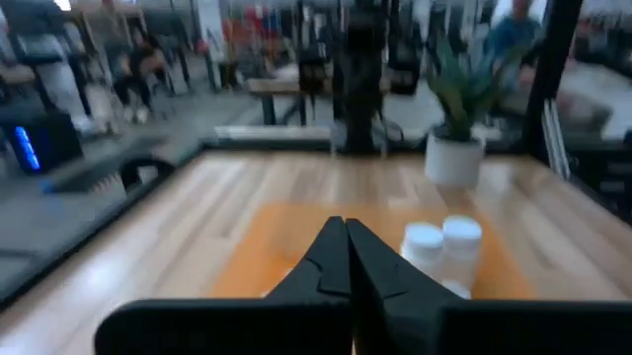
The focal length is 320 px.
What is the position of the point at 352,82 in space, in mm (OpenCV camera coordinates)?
(52, -151, 492)

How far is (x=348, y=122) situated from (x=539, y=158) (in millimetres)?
390

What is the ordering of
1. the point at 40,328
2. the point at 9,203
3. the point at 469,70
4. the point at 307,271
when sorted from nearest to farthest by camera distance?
the point at 307,271, the point at 40,328, the point at 469,70, the point at 9,203

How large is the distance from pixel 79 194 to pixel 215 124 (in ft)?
5.295

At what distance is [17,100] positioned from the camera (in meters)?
3.172

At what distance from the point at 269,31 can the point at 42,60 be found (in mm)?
2422

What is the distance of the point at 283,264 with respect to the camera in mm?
386

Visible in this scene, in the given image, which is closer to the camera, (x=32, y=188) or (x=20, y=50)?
(x=32, y=188)

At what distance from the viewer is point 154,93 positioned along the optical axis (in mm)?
4215

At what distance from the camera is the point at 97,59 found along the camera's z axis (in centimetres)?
369.6

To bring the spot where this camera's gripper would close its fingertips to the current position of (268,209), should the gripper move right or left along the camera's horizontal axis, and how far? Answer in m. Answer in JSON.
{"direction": "left", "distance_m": 0.069}

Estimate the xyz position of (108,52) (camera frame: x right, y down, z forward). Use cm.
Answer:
(-248.4, -151.2, 374.0)

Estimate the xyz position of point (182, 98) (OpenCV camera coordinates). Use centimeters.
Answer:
(-191.0, -115.7, 446.9)

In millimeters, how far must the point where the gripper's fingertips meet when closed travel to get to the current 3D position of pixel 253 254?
255

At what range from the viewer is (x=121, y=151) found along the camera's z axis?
3.297 metres

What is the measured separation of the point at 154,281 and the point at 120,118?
14.303ft

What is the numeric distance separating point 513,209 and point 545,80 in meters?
0.289

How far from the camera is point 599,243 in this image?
1.306ft

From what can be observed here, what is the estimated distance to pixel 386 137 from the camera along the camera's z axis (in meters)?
0.698

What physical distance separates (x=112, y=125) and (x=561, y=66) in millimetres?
4482

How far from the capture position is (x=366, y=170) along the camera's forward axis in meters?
0.630

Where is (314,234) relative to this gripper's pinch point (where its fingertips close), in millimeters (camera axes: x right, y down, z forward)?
(-15, 48, 288)

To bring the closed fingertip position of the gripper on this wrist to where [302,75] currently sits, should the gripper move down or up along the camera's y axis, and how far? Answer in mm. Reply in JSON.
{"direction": "up", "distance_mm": 192}

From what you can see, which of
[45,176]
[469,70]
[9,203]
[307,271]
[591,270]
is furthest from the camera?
[45,176]

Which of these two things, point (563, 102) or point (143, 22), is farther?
point (143, 22)

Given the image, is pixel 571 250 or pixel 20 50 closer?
pixel 571 250

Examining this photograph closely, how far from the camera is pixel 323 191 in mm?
555
